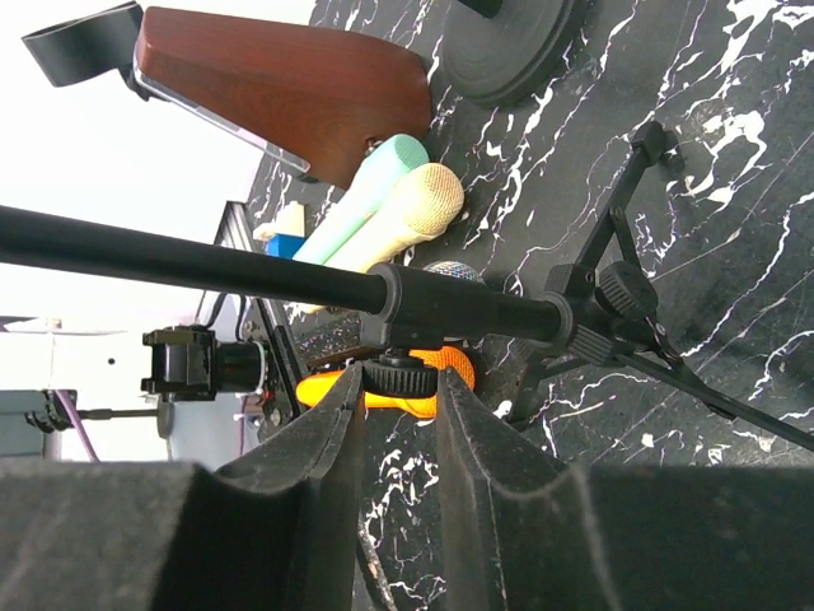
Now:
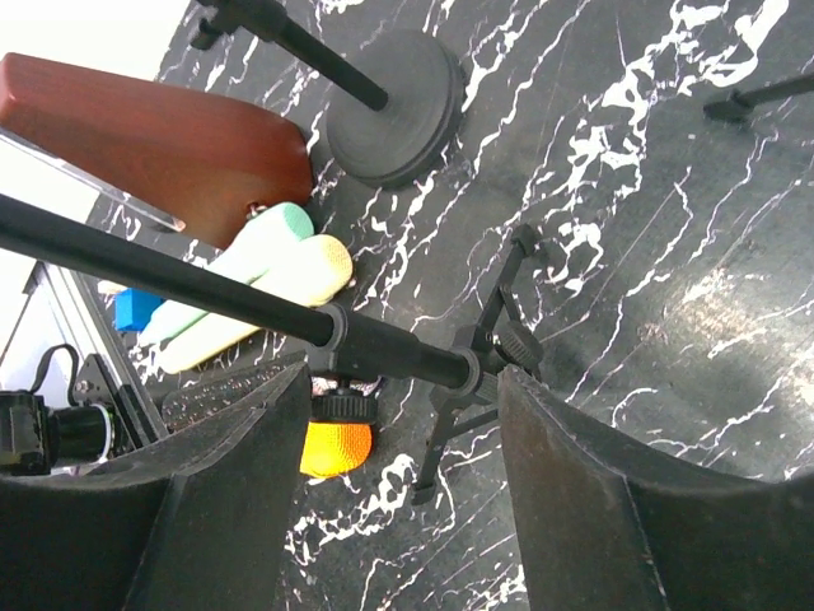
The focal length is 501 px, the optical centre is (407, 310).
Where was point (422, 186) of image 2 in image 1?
[541, 98]
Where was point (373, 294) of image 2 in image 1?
[485, 226]
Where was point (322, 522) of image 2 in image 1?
[427, 465]
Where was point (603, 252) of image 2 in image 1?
[766, 148]
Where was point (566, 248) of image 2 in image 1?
[713, 149]
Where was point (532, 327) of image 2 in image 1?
[661, 254]
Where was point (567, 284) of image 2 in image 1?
[712, 195]
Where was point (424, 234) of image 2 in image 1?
[540, 154]
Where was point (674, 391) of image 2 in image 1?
out of view
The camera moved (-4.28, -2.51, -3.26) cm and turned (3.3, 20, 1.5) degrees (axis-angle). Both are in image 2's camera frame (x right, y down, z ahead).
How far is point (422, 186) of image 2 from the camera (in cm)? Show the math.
Match in image 1: (541, 98)
Lens distortion: small
Without the rotation = (541, 98) rotated by (-3.3, -20, -1.5) degrees = (357, 136)
Parallax in x = 357 - 422 = -65 px
Pixels from centre = 357 - 407 = -50 px
Depth = (focal length * move right - pixels from centre * move ahead) / parallax = (501 * (-4.28) - (-50) * (-3.26)) / (-65) = (-2144.28 - 163) / (-65) = -2307.28 / (-65) = 35.5 cm
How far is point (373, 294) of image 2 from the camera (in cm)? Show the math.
Match in image 1: (485, 226)
Lens distortion: small
Without the rotation = (485, 226) rotated by (-3.3, -20, -1.5) degrees = (306, 255)
Parallax in x = 306 - 373 = -67 px
Pixels from centre = 306 - 407 = -101 px
Depth = (focal length * move right - pixels from centre * move ahead) / parallax = (501 * (-4.28) - (-101) * (-3.26)) / (-67) = (-2144.28 - 329.26) / (-67) = -2473.54 / (-67) = 36.9 cm
